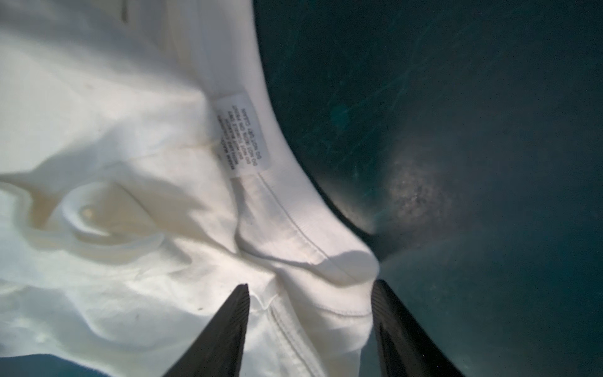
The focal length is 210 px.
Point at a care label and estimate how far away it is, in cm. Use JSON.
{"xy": [242, 133], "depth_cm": 8.2}
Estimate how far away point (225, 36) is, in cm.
7.2
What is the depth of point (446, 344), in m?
0.119
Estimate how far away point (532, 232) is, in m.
0.085
